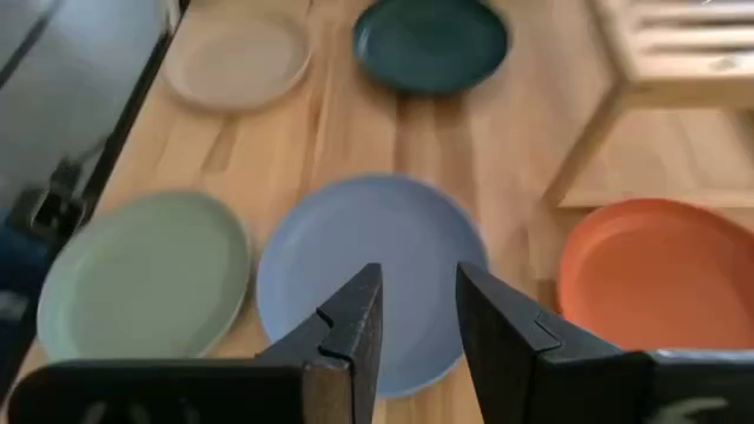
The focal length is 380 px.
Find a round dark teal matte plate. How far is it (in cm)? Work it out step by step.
Pixel: (430, 42)
Edges: (354, 47), (508, 47)
Size in pixels = 508 - 354 = 154 px
Actual size ≈ 19.0 cm
Depth = focal length × actual size / size in pixels = 380 × 19.0 / 154 = 46.9 cm
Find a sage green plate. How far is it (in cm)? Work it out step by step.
Pixel: (147, 282)
Edges: (47, 277), (248, 273)
Size in pixels = √((248 - 47)² + (277 - 273)²) = 201 px
Actual size ≈ 18.6 cm
Depth = focal length × actual size / size in pixels = 380 × 18.6 / 201 = 35.2 cm
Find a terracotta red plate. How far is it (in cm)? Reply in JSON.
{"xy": [655, 284], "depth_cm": 33.4}
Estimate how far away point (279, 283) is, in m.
0.344
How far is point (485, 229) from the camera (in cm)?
37.4
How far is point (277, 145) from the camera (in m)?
0.436
